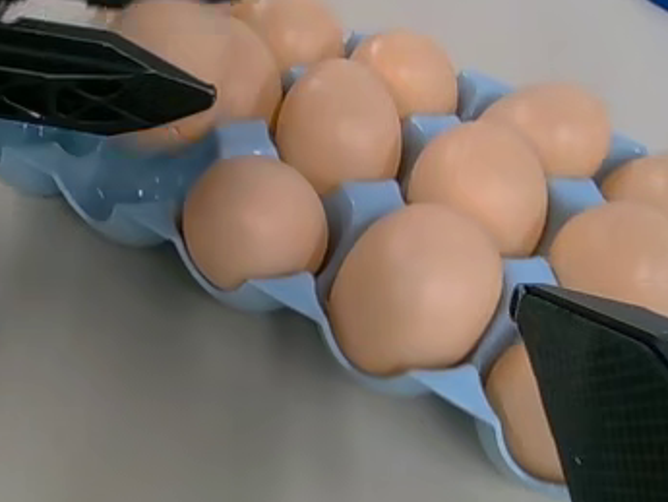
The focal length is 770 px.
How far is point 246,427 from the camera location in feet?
0.679

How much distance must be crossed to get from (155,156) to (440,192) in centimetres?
8.8

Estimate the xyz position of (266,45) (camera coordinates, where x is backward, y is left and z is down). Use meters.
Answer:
(-0.279, 0.025, -0.075)

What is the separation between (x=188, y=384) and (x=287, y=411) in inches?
1.13

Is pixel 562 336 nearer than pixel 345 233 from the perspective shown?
Yes

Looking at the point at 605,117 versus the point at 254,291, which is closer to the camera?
the point at 254,291

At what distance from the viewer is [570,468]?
0.094m

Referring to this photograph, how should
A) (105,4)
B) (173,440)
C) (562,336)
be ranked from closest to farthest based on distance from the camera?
(562,336)
(173,440)
(105,4)

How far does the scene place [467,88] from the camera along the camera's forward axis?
0.291m

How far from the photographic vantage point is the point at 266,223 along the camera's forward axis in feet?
0.685

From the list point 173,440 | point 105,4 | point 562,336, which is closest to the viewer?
point 562,336

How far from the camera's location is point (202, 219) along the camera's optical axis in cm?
21.0

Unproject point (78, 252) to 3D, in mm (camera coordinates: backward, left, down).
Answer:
(-243, 84, 0)

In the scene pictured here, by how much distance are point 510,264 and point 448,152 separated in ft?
0.135

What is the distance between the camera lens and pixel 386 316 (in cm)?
20.1

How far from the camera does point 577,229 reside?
0.230 metres

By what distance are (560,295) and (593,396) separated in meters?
0.015

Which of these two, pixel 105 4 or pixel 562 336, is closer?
pixel 562 336

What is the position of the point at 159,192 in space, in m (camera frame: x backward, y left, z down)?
(-0.225, 0.052, -0.018)

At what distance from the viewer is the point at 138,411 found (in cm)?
20.3

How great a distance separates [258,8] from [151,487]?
182 mm

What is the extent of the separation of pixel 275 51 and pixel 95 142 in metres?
0.081

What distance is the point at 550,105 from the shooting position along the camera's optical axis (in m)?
0.264
